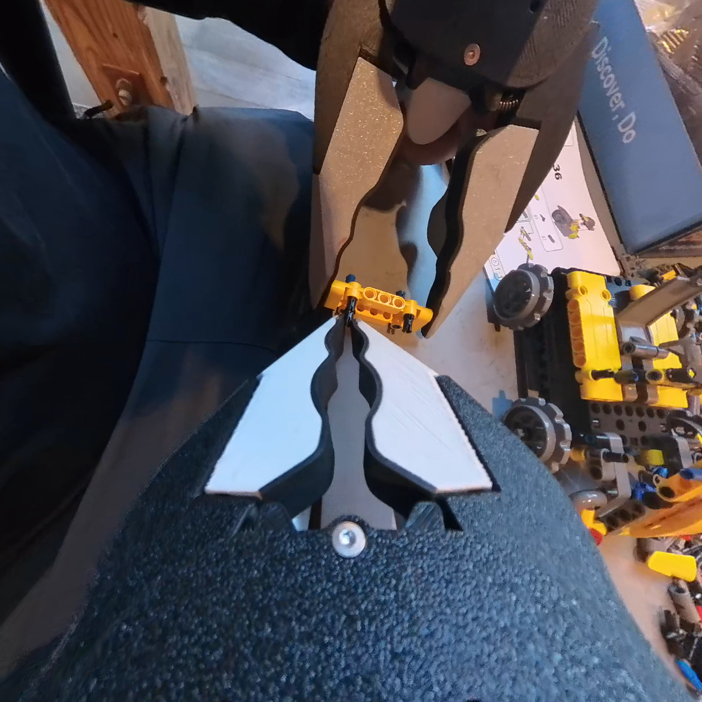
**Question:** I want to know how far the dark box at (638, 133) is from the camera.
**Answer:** 22.3 centimeters.

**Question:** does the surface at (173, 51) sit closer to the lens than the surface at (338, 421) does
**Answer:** No.

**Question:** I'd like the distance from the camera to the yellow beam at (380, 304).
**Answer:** 15.2 centimeters.

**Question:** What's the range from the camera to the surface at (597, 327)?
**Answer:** 16.3 centimeters.

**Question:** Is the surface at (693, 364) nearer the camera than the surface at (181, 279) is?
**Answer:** Yes.

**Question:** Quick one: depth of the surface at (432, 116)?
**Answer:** 13.6 centimeters.

